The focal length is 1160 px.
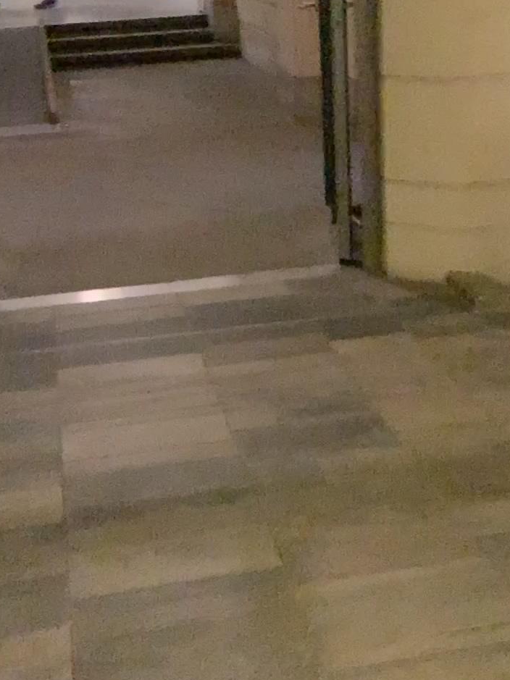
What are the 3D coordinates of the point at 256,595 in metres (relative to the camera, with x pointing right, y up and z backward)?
(0.00, -0.57, -2.64)

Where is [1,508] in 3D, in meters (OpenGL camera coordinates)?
(-0.67, -0.44, -3.09)

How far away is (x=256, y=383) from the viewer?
3781mm

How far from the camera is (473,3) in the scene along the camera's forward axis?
4251mm

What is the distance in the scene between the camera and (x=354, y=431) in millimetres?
3399

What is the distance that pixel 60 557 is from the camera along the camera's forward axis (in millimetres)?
2844

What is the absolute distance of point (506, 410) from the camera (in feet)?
11.4

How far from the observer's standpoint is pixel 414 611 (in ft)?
8.32

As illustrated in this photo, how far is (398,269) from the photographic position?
4.66m

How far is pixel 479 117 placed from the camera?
4407mm

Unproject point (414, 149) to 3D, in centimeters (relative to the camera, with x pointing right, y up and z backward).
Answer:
(62, 74, -446)

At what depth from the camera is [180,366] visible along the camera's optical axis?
3953 mm
